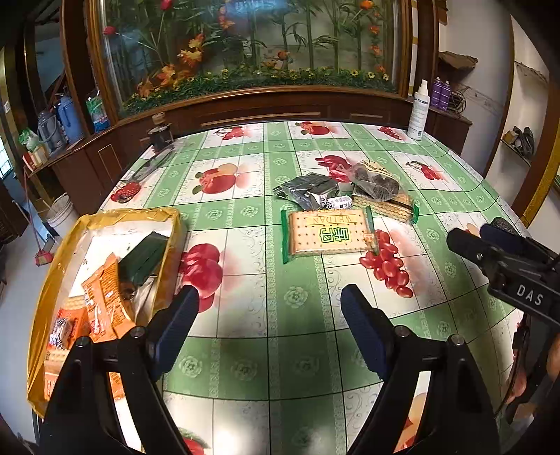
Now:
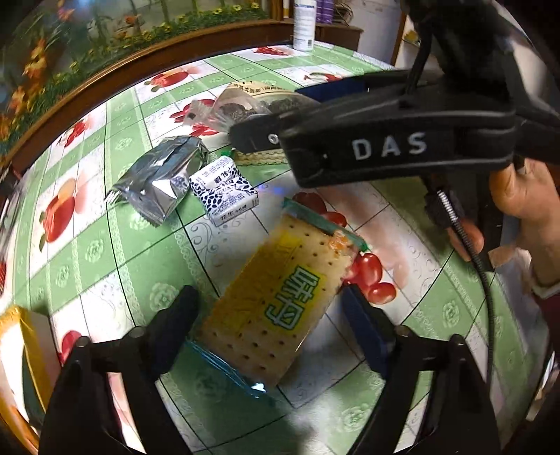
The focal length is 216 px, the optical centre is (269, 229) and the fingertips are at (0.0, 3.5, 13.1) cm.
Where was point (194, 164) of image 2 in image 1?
[331, 193]
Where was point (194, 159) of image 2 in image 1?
[332, 191]
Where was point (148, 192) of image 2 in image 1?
[309, 196]
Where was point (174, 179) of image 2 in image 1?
[321, 196]
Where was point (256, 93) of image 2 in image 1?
[373, 170]
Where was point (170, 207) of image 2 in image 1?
[316, 209]
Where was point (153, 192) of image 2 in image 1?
[310, 197]
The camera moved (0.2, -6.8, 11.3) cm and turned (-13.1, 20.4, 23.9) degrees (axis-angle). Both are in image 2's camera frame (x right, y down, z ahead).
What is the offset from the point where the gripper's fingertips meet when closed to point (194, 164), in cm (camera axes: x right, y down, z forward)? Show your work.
Same point in image 1: (331, 193)
Lens distortion: too large to triangulate
Estimated depth ≈ 14.0 cm
Right of the camera ≈ -5.2 cm
Down from the camera ≈ -4.6 cm
Offset = (right, down, depth) − fingertips = (-5.2, -4.6, 14.0) − (0.0, 3.5, 13.1) = (-5.2, -8.1, 0.9) cm
Between the fingers? no
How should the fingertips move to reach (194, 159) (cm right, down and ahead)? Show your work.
Same point in image 1: (332, 191)
Lens distortion: too large to triangulate
Estimated depth ≈ 14.0 cm
Right of the camera ≈ -5.2 cm
Down from the camera ≈ -4.9 cm
Offset = (right, down, depth) − fingertips = (-5.2, -4.9, 14.0) − (0.0, 3.5, 13.1) = (-5.2, -8.4, 0.9) cm
Between the fingers? no
